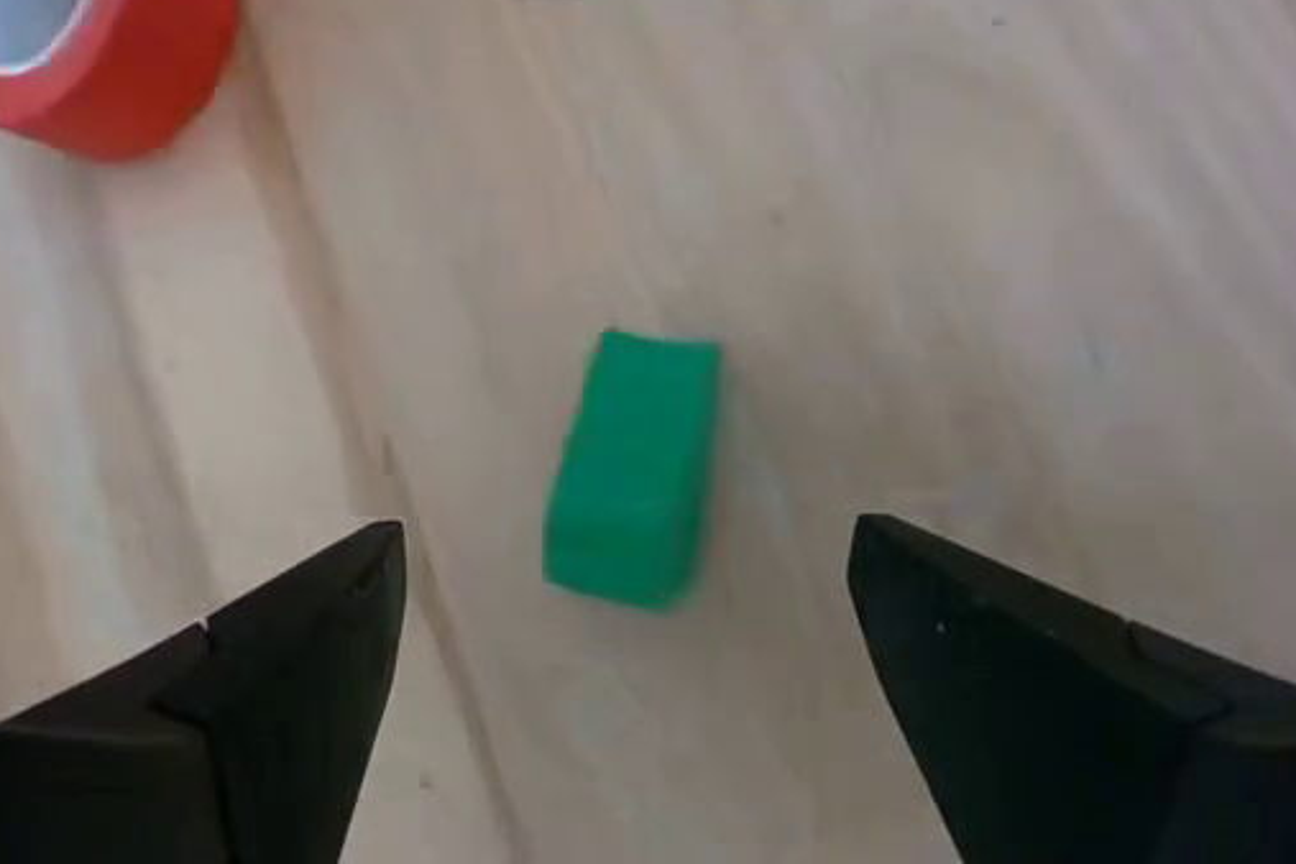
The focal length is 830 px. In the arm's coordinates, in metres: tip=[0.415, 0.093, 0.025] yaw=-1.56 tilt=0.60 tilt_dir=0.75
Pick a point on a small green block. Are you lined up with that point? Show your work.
Small green block: at (632, 466)
Going straight down, the gripper lands at: (628, 549)
Gap right in the picture ≈ 0.001 m
Gap up in the picture ≈ 0.011 m
Picture right, in the arm's axes = (cos(yaw), sin(yaw)) = (cos(-1.56), sin(-1.56)) = (0.011, -1.000)
Picture up, in the arm's axes = (-sin(yaw), cos(yaw)) = (1.000, 0.011)
Move = gap right × picture right + gap up × picture up = 0.001 × (0.011, -1.000) + 0.011 × (1.000, 0.011) = (0.011, -0.001) m
Target = tip + move = (0.415, 0.093) + (0.011, -0.001) = (0.426, 0.092) m
Distance to move = √(0.011² + (-0.001)²) = 0.011 m
Lined up (within 0.02 m)? 0.011 < 0.02, so yes
